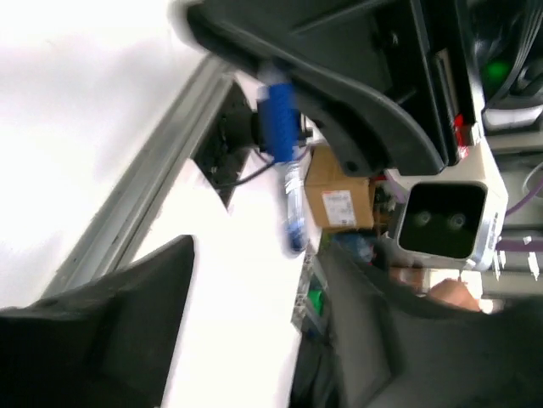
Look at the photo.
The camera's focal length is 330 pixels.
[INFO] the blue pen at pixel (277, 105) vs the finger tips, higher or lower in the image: higher
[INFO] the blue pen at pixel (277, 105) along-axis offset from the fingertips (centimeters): 3
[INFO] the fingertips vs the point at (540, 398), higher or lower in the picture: higher
